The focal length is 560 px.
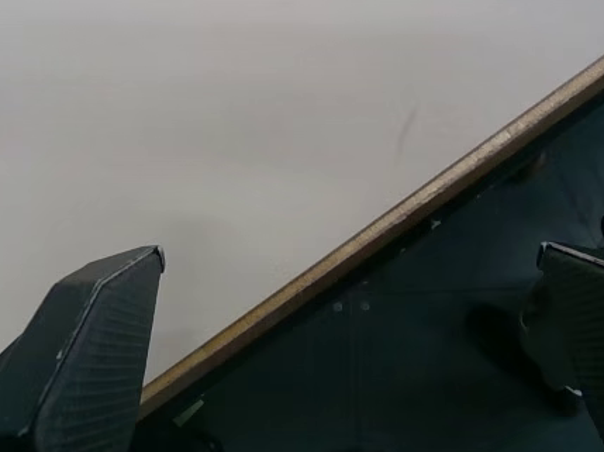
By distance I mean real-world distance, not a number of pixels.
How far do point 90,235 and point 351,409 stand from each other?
74.7 centimetres

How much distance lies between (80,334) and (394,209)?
78 millimetres

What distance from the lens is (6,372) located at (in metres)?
0.06

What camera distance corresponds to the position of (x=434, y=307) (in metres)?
0.83

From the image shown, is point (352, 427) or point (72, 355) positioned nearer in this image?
point (72, 355)

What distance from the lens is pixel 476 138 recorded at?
5.02 inches

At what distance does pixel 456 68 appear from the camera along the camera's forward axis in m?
0.13

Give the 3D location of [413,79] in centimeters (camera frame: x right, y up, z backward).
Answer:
(2.7, 3.5, -13.3)

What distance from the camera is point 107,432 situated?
72 mm

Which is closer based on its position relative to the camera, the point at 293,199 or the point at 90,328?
the point at 90,328

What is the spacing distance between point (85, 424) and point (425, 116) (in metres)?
0.10

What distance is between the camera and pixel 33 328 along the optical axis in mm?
68

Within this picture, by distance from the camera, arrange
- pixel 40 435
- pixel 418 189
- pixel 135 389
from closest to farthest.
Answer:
pixel 40 435 → pixel 135 389 → pixel 418 189

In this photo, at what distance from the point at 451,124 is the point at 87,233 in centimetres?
8.8

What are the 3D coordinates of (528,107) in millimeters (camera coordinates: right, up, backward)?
(53, 28, -129)

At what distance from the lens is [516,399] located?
2.636ft

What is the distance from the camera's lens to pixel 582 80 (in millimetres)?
127

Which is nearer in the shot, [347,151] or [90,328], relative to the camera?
[90,328]

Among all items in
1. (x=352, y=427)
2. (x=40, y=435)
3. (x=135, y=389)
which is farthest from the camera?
(x=352, y=427)

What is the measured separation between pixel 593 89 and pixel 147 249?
0.348 feet

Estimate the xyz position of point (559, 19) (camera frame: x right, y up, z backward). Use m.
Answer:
(0.063, 0.050, -0.134)

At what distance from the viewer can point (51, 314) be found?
0.07 meters

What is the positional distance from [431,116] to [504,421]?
78.3 cm
